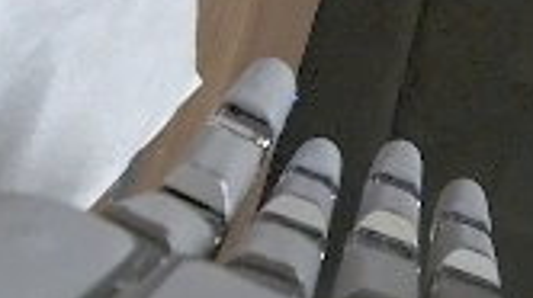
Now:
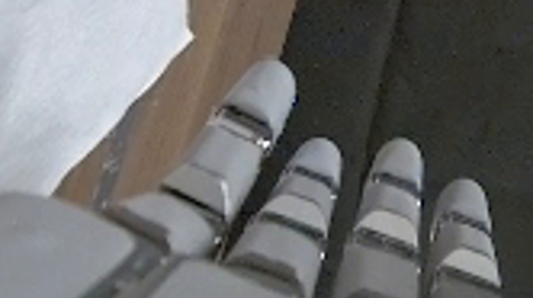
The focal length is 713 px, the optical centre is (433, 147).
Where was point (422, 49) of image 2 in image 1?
[435, 88]
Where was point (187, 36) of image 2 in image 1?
[195, 82]
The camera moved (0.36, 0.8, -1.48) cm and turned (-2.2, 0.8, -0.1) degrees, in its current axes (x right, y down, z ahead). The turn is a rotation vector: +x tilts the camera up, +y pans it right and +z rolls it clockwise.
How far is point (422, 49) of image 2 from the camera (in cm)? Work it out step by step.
Same point in image 1: (435, 88)
Lens distortion: small, but non-square pixels can throw off triangulation
Depth ≈ 58.3 cm
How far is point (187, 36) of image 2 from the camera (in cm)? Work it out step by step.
Same point in image 1: (195, 82)
Lens distortion: small, but non-square pixels can throw off triangulation
Depth ≈ 34.8 cm
